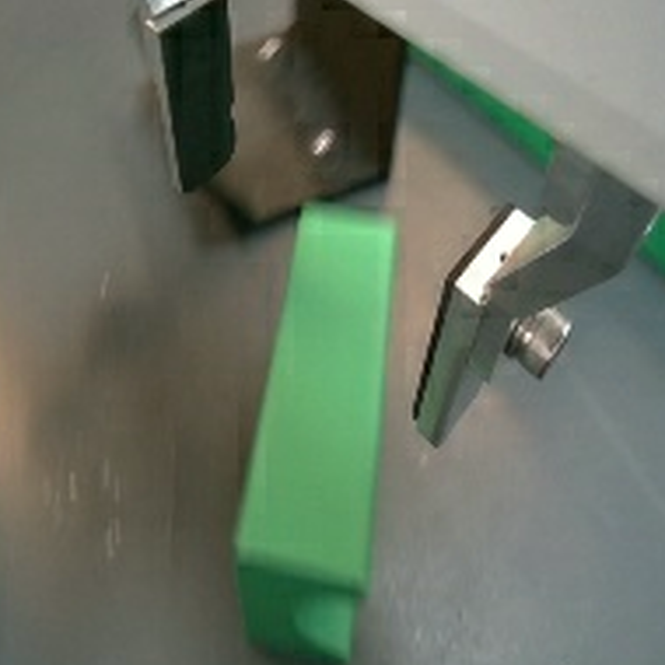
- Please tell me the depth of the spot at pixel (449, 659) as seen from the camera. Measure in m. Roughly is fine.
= 0.18
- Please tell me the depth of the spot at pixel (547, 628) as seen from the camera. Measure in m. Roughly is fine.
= 0.19
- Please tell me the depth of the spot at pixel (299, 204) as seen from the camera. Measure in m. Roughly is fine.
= 0.28
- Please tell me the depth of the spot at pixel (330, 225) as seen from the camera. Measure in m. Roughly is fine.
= 0.20
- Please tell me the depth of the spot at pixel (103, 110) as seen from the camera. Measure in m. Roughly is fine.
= 0.32
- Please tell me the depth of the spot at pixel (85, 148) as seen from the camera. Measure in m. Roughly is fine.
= 0.30
